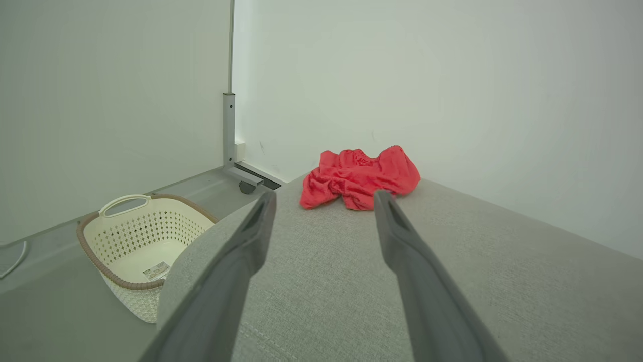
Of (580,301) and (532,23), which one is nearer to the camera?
(580,301)

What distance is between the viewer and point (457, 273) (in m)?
0.286

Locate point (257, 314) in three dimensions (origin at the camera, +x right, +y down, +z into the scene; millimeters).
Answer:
(-65, 126, 241)

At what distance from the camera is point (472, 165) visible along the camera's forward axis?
673mm

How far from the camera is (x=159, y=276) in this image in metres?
0.624

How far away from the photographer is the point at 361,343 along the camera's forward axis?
0.220 m

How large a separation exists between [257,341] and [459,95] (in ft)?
2.363

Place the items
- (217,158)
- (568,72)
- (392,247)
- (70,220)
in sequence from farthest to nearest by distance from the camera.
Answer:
(217,158)
(70,220)
(568,72)
(392,247)

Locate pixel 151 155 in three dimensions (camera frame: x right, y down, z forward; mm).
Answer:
(-548, -112, 764)

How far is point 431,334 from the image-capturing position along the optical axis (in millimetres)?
58

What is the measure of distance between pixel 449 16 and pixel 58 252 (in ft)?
4.038

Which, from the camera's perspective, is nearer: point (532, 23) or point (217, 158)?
point (532, 23)

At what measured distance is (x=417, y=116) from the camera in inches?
27.91

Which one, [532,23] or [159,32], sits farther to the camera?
[159,32]

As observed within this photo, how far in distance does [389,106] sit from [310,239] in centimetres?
57.5

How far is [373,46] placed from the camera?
2.338 ft

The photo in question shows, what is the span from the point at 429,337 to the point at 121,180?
906mm

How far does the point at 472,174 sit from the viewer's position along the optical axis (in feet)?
2.229

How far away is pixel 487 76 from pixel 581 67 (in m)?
0.188

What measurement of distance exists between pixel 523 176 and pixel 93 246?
1.083m

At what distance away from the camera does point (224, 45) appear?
0.856m

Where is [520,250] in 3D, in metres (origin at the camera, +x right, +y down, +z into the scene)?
(0.286, 0.086, 0.338)

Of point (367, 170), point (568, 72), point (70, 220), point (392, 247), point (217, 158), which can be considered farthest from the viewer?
point (217, 158)
